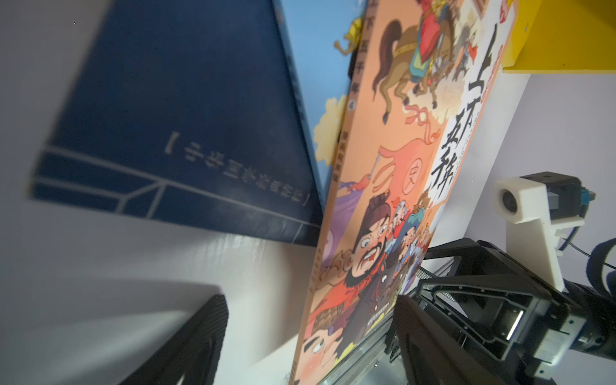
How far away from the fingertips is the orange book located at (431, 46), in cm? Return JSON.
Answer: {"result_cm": 11.5}
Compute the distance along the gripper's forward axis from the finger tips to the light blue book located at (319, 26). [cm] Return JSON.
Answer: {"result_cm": 0.6}
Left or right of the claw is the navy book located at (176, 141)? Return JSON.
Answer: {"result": "left"}
